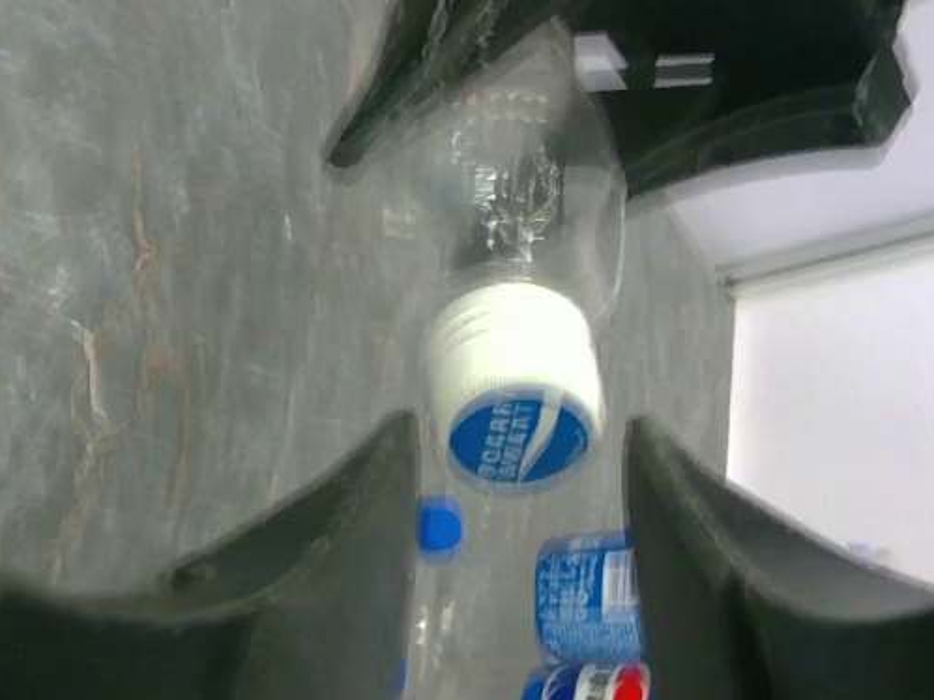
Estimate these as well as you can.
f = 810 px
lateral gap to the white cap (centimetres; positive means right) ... -0.2
